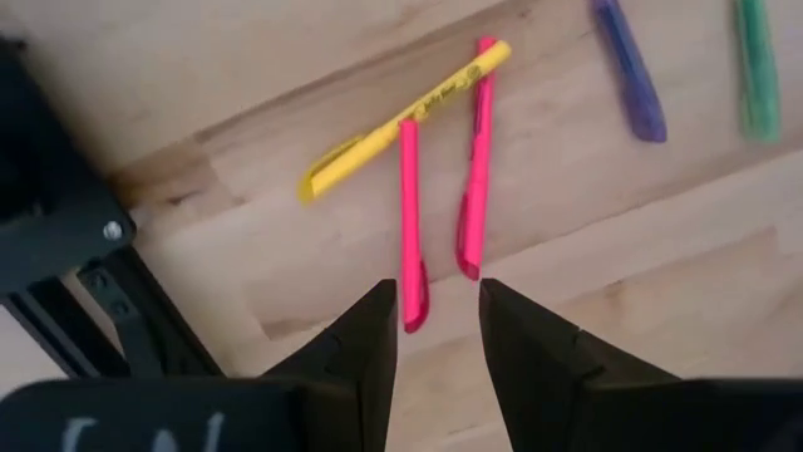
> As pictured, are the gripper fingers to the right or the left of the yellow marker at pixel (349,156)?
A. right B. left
A. right
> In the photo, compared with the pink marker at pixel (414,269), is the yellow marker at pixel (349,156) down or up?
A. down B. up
B. up
